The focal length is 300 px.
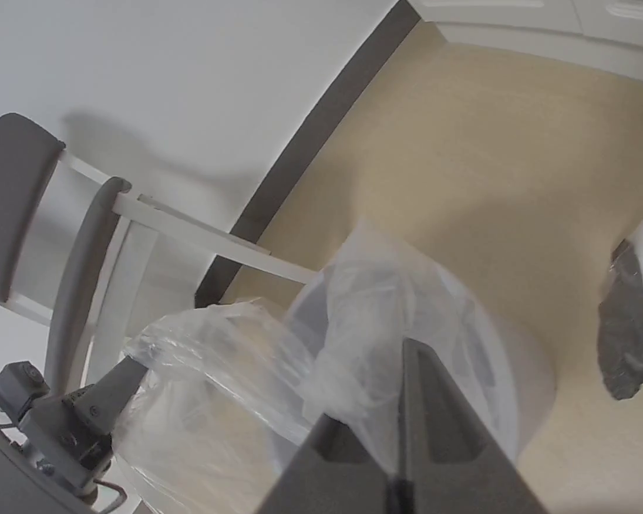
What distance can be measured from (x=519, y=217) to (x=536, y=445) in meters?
0.30

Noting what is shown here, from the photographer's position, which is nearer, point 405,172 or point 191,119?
point 405,172

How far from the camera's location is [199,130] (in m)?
0.74

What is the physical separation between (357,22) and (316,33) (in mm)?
121

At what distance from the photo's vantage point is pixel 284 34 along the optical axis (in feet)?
2.10

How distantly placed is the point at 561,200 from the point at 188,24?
0.84 m

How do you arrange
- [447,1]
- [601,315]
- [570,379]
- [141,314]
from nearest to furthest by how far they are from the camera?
[601,315] → [570,379] → [447,1] → [141,314]

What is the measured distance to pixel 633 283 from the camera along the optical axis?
0.19 metres

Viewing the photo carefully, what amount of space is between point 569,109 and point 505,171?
0.474 ft

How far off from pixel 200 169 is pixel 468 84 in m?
0.71

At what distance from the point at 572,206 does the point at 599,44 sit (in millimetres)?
241

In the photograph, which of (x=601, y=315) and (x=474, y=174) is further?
(x=474, y=174)

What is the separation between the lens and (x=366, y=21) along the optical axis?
660 millimetres

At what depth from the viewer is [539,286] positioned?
321mm

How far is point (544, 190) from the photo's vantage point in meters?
0.34

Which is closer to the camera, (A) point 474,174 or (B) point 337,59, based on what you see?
(A) point 474,174

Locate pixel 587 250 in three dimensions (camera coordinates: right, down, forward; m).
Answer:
(0.314, 0.009, 0.277)

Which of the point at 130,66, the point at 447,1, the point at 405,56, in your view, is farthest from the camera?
the point at 405,56

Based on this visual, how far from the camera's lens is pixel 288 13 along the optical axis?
23.91 inches

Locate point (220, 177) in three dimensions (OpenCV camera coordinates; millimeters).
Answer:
(-292, -213, 840)

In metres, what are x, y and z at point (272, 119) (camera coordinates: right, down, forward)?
(-0.145, -0.364, 0.780)

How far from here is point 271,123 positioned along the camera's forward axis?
786 millimetres

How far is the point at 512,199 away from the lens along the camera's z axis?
1.224 ft
